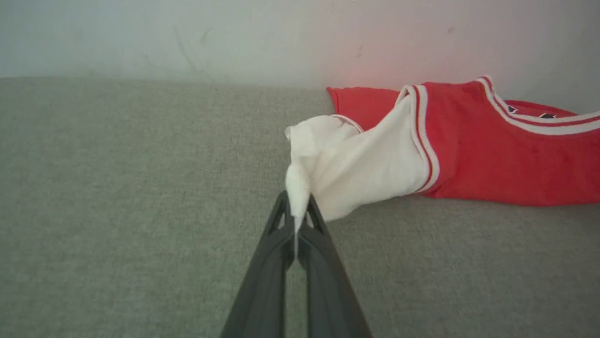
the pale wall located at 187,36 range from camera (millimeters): 334
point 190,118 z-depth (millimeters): 237
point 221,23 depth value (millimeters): 321
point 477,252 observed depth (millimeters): 168
